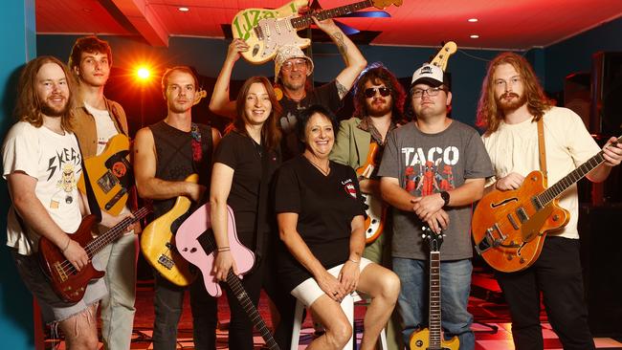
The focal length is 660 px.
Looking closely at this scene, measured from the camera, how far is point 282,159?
3.63 m

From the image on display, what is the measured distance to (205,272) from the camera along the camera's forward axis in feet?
10.7

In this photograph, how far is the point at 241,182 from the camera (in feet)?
10.7

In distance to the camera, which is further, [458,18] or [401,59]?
[401,59]

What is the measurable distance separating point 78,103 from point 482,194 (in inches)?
83.4

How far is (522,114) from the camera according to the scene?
3.35 metres

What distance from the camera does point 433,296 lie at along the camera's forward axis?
3.29 meters

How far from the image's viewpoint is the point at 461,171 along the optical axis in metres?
3.33

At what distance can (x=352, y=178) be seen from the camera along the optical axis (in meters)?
3.41

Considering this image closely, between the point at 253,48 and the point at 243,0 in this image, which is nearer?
the point at 253,48

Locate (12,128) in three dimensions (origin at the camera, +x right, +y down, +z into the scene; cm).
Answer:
(-132, -21, 292)

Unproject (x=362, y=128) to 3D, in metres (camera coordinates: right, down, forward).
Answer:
(0.29, -0.27, 3.78)

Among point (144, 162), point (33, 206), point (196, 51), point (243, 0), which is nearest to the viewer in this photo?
point (33, 206)

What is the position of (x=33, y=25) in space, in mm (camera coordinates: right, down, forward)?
(-1474, -794, 3490)

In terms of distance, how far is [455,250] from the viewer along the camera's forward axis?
331 centimetres

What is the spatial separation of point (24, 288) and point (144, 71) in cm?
547

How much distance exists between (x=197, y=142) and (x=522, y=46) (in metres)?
7.79

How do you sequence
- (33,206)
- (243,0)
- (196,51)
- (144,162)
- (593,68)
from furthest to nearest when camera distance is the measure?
(196,51)
(243,0)
(593,68)
(144,162)
(33,206)

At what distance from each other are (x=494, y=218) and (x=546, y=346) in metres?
1.78

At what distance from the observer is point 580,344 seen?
10.5 ft

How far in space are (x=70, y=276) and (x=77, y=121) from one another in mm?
757

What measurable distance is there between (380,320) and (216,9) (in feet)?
17.6
